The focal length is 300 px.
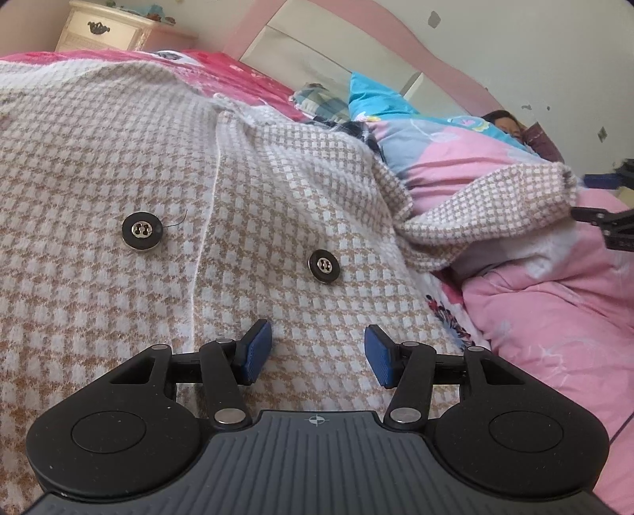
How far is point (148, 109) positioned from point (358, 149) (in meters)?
0.26

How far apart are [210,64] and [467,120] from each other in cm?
74.1

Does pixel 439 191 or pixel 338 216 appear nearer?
pixel 338 216

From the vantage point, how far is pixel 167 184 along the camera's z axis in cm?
17.1

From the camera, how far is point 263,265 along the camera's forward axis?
18.2 centimetres

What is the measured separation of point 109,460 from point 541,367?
1.237 feet

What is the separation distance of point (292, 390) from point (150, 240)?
0.11 metres

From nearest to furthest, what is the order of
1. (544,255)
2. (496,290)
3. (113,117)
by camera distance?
(113,117) < (544,255) < (496,290)

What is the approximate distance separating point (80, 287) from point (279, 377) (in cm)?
10.7

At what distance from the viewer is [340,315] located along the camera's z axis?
0.639ft

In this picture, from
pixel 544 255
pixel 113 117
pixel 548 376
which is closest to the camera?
pixel 113 117

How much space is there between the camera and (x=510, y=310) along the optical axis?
343 millimetres

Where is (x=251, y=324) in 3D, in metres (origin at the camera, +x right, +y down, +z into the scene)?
(-0.035, 0.033, 0.148)

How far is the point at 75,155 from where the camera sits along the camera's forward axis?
0.14 metres

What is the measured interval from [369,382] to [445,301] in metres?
0.28

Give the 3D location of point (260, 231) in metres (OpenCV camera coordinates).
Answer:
(-0.039, -0.020, 0.194)

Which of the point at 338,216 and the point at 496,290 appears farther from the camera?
the point at 496,290

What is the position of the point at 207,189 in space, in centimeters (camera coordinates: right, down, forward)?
(-7.6, -4.9, 18.7)

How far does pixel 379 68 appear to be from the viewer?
0.96 meters

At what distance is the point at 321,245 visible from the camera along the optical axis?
0.758 ft

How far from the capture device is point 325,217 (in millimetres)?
249

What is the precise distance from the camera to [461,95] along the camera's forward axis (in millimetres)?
1010

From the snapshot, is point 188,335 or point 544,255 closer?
point 188,335
